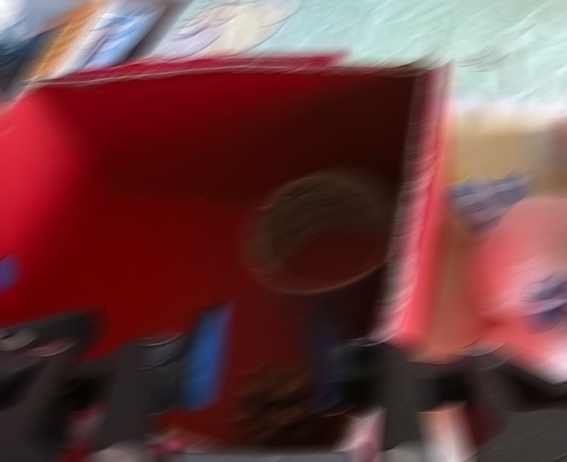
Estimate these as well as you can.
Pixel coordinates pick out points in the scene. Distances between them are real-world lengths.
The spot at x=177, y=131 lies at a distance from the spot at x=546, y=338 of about 0.237 m.
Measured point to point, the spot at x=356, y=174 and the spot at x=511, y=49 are 0.225 m apart.
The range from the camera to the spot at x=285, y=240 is 0.284 m.
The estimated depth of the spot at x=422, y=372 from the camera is 0.089 m.
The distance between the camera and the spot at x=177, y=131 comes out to 0.292 m.
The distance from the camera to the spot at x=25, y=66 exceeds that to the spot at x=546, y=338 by 0.337 m.
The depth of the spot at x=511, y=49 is 0.362 m.
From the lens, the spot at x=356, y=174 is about 0.257 m away.
